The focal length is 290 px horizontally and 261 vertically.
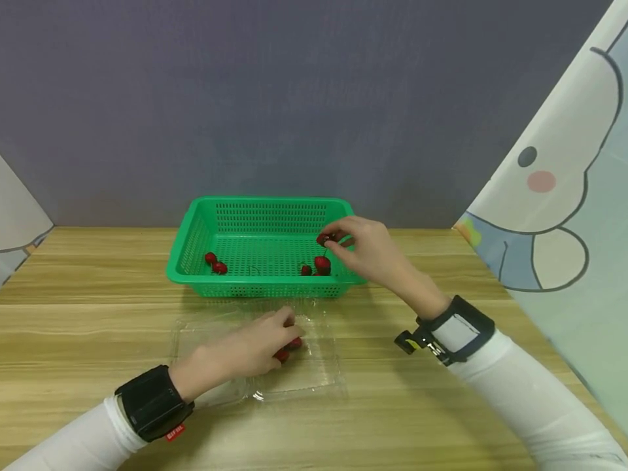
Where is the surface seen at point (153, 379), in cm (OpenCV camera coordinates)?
(-17.8, 17.6, 30.8)

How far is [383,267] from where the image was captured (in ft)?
1.24

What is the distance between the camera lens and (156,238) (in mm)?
636

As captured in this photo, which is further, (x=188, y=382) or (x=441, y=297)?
(x=441, y=297)

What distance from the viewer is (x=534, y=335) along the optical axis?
55.3cm

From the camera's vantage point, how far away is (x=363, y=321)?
53.8 centimetres

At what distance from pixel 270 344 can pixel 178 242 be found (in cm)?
27.2

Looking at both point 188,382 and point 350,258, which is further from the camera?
point 350,258

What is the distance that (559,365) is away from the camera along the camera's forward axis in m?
0.52

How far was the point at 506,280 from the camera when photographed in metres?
0.64

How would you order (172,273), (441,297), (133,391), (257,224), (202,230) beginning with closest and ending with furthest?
1. (133,391)
2. (441,297)
3. (172,273)
4. (202,230)
5. (257,224)

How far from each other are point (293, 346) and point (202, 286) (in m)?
0.20

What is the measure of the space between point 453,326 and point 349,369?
0.654ft

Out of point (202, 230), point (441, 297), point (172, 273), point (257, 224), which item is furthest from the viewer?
point (257, 224)

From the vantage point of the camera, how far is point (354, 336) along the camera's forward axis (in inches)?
20.17

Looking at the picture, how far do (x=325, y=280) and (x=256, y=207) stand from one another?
0.24m

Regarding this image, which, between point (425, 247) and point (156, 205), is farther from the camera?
point (425, 247)

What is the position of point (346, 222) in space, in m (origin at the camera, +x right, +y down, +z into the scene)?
(0.045, -0.020, 0.416)

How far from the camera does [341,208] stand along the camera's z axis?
65.7 centimetres

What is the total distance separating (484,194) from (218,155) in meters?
0.58

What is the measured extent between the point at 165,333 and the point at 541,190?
714 mm

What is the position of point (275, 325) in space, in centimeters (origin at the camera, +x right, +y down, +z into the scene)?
(-5.3, 13.6, 40.0)

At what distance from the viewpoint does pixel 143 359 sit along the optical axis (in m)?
0.44
